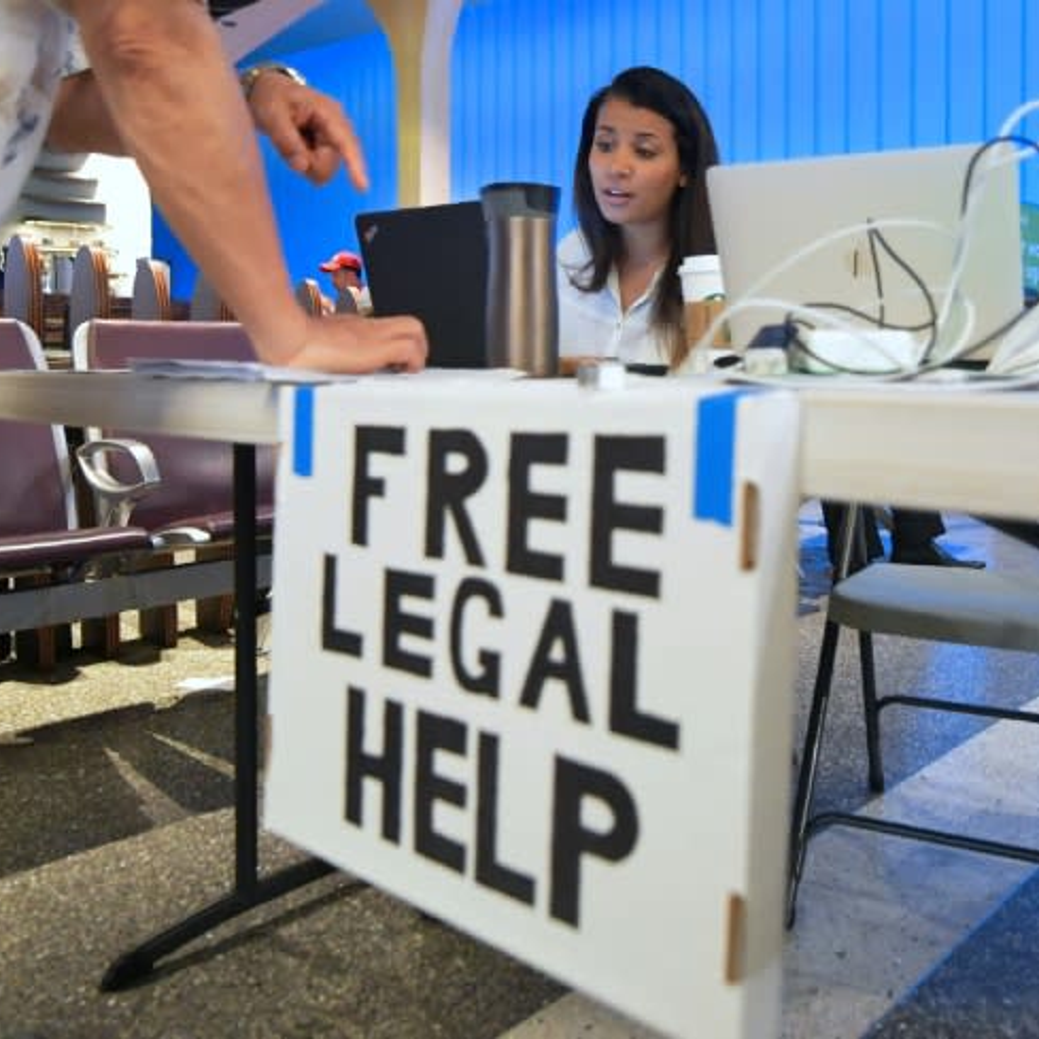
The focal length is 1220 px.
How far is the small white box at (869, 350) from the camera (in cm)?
93.0
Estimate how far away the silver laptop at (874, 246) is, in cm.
137.0
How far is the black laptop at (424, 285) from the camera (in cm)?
152.9
